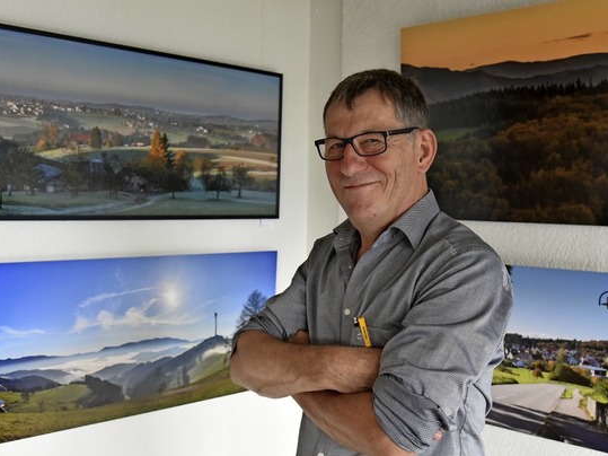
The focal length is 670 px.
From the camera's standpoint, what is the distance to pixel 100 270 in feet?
7.41

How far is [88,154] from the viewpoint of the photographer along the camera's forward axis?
2230mm

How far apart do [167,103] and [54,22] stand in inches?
18.4

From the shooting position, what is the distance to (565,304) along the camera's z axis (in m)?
2.09

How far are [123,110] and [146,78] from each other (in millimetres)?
150

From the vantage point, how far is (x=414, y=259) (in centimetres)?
131

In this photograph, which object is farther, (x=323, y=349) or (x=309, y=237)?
(x=309, y=237)

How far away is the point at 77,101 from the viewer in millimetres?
2193

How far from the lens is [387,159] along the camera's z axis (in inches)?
53.0

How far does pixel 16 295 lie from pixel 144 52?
94 centimetres

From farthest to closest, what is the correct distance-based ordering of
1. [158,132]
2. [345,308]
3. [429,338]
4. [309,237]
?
[309,237] > [158,132] > [345,308] > [429,338]

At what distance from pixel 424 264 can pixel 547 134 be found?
1.10m

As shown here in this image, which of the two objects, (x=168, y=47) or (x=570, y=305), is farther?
(x=168, y=47)

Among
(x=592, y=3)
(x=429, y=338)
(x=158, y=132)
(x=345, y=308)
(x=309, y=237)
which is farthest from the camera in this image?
(x=309, y=237)

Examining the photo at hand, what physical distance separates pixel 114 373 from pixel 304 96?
1.43 meters

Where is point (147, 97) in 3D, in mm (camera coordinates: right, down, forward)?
(-560, -465, 2376)

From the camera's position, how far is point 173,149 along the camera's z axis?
246 centimetres

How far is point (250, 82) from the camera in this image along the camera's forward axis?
271 centimetres

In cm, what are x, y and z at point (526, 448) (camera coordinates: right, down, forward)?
(73, 72, 219)

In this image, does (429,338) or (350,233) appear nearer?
(429,338)

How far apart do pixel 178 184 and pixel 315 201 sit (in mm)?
711

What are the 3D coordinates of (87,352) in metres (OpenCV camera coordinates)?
(-0.73, 0.42, 2.24)

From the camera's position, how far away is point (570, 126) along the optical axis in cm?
210
